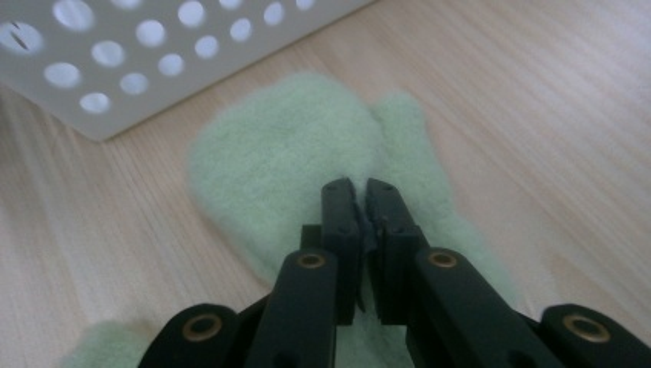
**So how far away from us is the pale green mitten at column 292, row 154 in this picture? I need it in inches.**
about 4.5 in

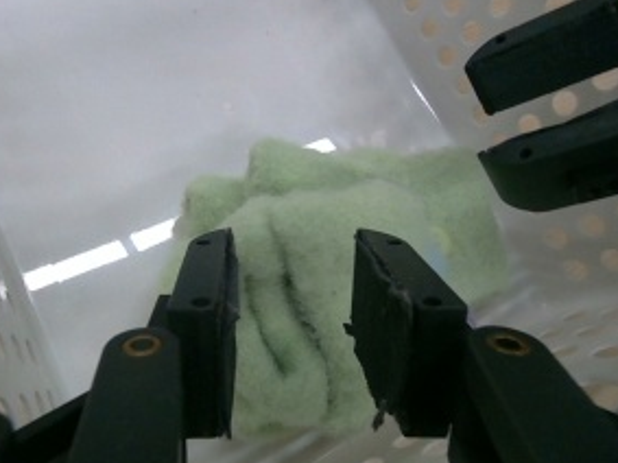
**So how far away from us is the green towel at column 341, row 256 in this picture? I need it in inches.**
about 4.2 in

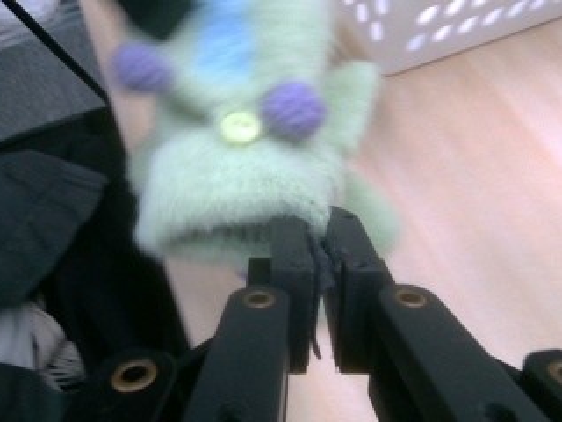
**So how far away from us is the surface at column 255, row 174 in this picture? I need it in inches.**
about 3.2 in

